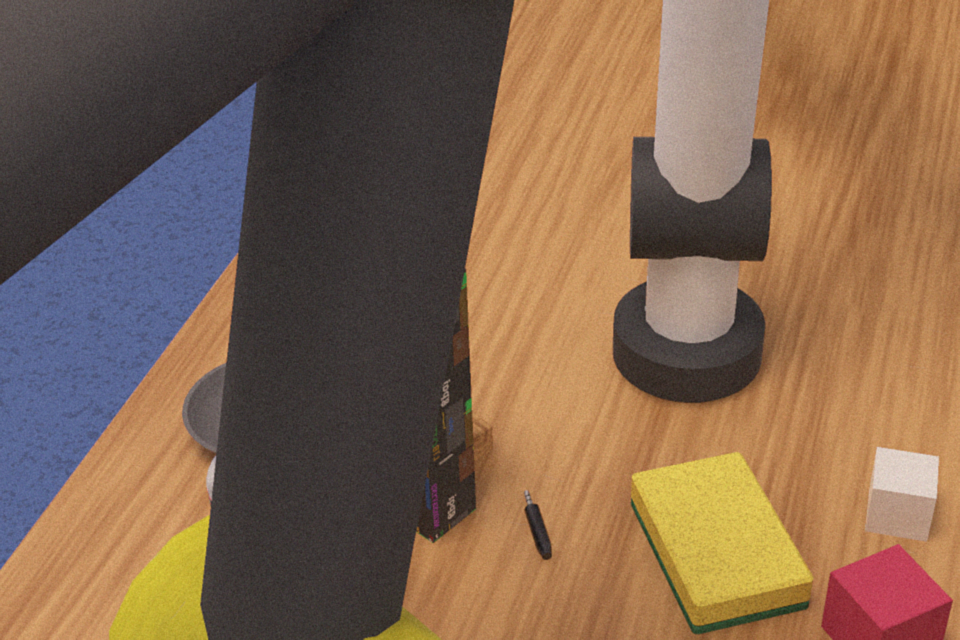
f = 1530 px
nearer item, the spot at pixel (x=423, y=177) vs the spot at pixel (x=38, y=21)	spot at pixel (x=38, y=21)
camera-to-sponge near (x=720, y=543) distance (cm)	81.4
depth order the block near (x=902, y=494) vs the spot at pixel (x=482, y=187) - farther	spot at pixel (x=482, y=187)
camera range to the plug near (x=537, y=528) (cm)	84.9
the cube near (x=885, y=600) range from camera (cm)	75.7
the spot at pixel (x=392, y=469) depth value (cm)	53.3
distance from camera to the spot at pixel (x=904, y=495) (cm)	82.9
